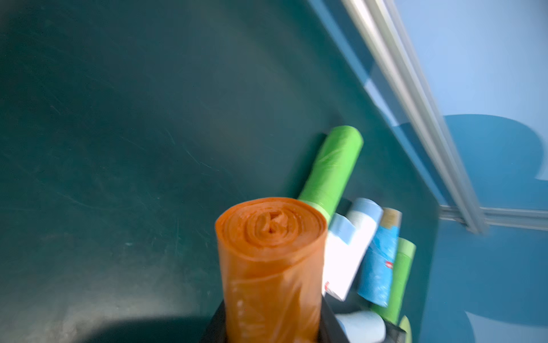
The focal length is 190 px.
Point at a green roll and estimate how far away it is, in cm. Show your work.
Position in the image: (341, 147)
Endpoints: (313, 163), (348, 178)
Span in the image = sqrt((348 - 313)^2 + (178 - 163)^2) = 38 px
Real span ≈ 4.9 cm
Depth = focal length * real span / span in the image = 190 * 4.9 / 38 = 24.5 cm
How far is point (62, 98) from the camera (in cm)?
13.4
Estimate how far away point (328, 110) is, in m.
0.29
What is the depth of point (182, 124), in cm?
17.8
